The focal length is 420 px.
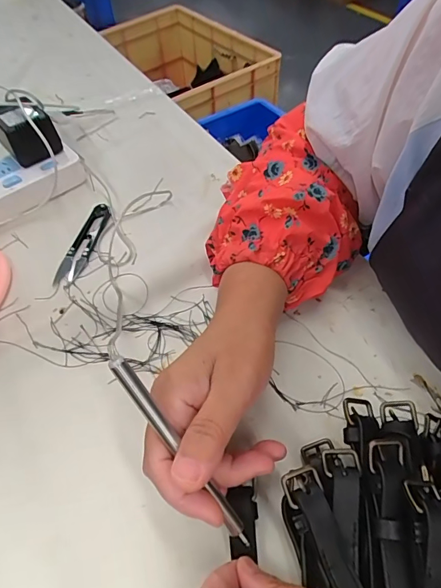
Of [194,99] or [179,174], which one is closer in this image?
[179,174]

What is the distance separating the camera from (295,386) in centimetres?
31.2

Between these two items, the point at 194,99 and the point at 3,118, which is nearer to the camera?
the point at 3,118

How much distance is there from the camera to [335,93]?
317mm

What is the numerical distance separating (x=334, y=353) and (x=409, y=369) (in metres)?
0.055

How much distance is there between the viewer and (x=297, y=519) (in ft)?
0.758

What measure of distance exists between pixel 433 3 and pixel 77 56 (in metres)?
0.510

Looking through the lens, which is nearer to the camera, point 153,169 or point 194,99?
point 153,169

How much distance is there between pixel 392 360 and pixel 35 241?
344 millimetres

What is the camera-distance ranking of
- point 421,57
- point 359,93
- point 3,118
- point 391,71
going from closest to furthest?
1. point 421,57
2. point 391,71
3. point 359,93
4. point 3,118

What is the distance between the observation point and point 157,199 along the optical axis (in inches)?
16.66

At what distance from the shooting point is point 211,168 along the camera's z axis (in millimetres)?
460

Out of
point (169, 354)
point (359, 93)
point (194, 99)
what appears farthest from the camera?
point (194, 99)

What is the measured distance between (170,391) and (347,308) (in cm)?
18.9

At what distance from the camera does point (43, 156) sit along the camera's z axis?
1.374 feet

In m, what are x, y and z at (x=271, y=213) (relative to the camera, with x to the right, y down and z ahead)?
(0.038, -0.059, 0.308)

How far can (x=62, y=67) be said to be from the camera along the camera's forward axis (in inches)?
22.17

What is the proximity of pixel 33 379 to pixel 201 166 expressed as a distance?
0.284 m

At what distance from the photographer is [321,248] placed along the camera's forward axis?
12.61 inches

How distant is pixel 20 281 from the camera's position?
1.223ft

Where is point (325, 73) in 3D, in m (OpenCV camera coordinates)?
(0.083, -0.175, 0.330)

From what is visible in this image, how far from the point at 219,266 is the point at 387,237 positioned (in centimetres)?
12.3

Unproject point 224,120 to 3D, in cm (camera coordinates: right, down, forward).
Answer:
(1.0, -44.7, 107.5)
